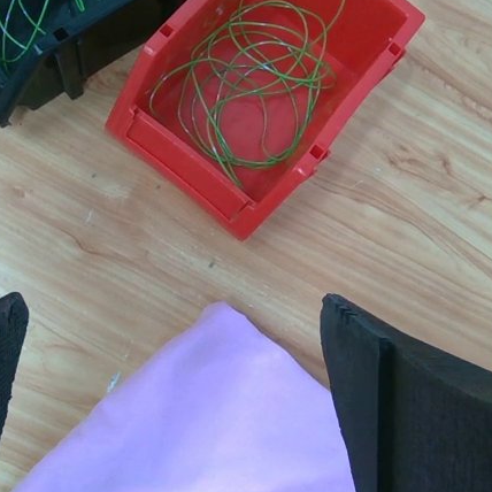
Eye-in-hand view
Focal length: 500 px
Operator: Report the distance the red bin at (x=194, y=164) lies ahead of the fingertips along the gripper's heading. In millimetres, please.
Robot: 160
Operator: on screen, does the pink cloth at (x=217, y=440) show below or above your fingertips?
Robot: below
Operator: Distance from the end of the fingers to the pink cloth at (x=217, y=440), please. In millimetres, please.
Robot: 183
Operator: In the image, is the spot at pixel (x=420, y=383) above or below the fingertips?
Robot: below
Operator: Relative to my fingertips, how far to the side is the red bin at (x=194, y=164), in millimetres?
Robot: right 6
